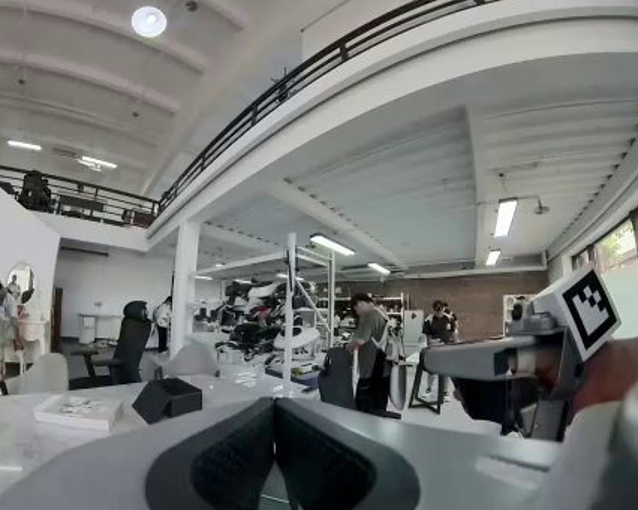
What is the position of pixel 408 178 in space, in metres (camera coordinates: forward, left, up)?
(2.690, -1.071, 0.915)

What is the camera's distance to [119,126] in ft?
15.217

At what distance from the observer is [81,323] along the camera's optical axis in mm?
3292

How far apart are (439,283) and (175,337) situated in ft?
19.956

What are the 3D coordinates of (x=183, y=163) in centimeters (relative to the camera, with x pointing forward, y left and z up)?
(574.5, 380.9, 281.9)

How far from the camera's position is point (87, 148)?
4.742 metres

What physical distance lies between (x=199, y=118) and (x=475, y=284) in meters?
7.407

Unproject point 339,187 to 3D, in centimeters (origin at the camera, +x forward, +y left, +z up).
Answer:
(291.0, -26.7, 85.6)

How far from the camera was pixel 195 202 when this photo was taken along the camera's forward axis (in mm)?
2870

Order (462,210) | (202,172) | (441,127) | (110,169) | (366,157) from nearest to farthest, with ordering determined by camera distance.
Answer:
1. (441,127)
2. (366,157)
3. (202,172)
4. (462,210)
5. (110,169)

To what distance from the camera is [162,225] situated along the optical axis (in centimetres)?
379.8

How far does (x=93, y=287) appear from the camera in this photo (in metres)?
3.713

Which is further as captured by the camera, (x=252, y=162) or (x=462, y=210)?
(x=462, y=210)

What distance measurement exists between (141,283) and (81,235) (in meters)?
2.019

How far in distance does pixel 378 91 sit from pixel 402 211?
7.599 ft

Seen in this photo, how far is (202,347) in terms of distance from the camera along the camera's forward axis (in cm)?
171.4

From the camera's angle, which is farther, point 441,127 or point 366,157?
point 366,157

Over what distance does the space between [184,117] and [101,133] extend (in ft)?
10.564

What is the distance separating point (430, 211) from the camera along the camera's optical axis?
3.472 meters

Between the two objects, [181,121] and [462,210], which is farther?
[181,121]

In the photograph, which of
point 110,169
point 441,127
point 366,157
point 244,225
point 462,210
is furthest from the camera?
point 110,169

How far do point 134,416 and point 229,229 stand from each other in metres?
3.978

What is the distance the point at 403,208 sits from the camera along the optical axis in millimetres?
3425
